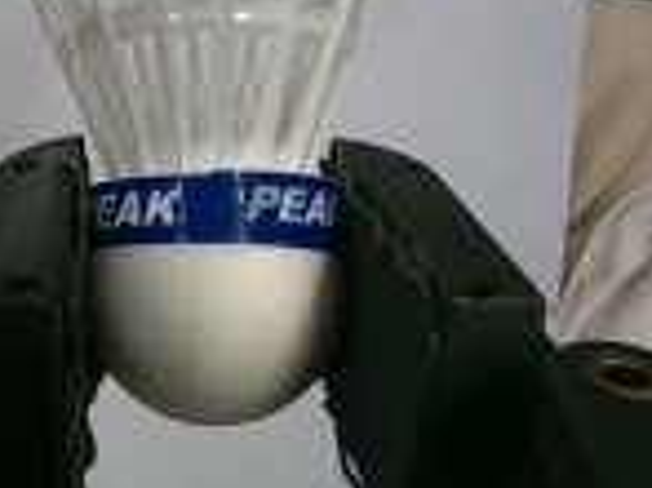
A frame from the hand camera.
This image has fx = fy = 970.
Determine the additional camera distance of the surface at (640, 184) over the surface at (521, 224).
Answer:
approx. 7.0 cm
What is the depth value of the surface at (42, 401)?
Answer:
approx. 7.5 cm
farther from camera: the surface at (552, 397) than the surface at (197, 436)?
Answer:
no
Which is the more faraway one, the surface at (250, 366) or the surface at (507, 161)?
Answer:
the surface at (507, 161)
